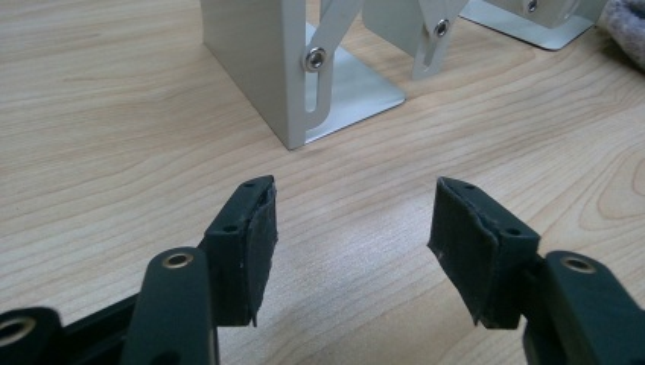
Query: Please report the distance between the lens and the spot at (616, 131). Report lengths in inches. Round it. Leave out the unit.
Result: 8
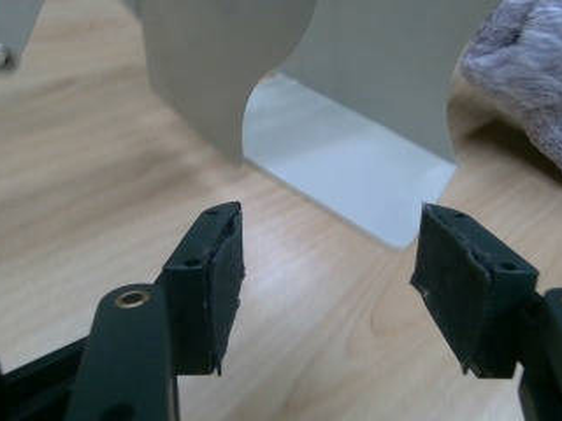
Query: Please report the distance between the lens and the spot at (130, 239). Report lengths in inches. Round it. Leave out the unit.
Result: 6
